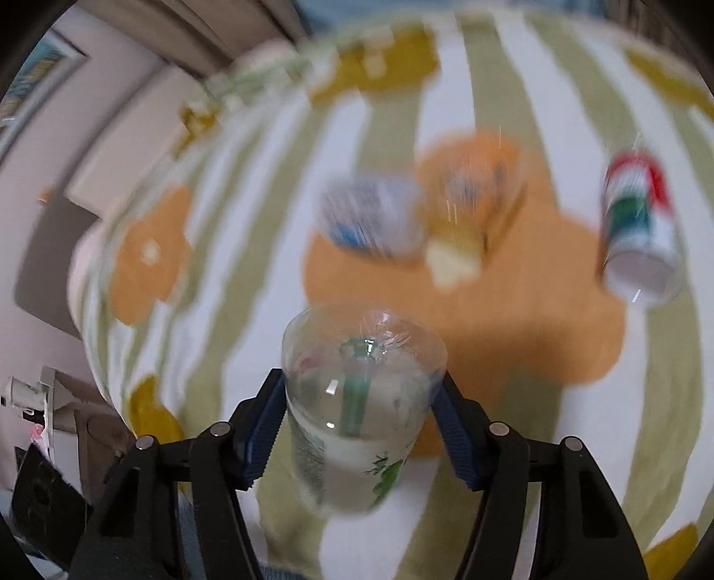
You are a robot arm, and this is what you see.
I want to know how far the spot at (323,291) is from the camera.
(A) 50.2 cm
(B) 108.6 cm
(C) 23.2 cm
C
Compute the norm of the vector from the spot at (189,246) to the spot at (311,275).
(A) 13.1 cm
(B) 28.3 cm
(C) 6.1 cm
B
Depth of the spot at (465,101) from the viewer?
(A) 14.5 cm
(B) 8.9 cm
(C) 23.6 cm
C
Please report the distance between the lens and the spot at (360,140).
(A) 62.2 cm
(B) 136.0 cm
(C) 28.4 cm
C
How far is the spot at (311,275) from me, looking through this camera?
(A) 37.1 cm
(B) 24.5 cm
B
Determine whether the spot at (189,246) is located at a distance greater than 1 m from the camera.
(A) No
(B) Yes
A
